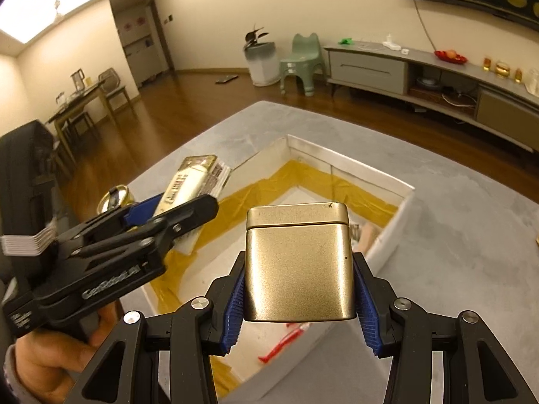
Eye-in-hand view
- the gold tin aperture needed: 5cm.
- range to the gold tin: 10cm.
